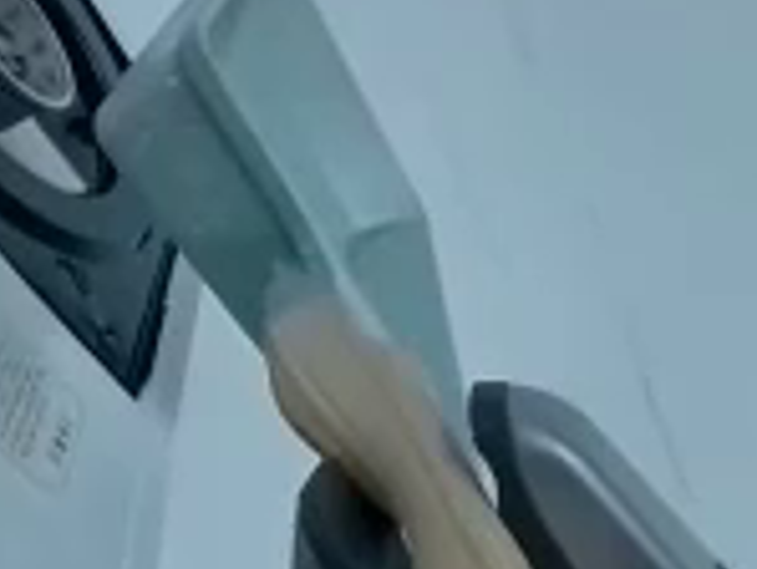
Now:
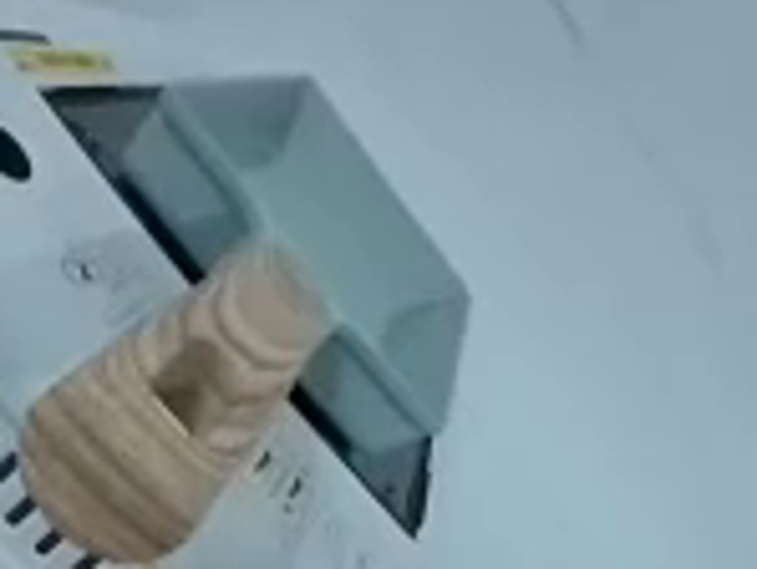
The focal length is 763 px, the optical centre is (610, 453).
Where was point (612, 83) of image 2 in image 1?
out of view
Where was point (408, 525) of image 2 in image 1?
[130, 379]
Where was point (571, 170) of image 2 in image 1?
out of view
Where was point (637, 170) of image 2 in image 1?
out of view
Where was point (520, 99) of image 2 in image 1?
out of view
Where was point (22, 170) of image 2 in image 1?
out of view
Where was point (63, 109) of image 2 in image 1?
out of view
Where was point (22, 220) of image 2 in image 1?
out of view
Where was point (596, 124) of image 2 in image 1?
out of view
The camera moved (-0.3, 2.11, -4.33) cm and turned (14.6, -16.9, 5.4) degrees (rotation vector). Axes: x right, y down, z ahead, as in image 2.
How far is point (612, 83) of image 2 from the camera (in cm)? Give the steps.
Match in image 1: out of view, so can't triangulate
Estimated depth ≈ 70.1 cm
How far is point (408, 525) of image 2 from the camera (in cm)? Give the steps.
Match in image 1: (130, 379)
Lens distortion: too large to triangulate
Estimated depth ≈ 31.0 cm
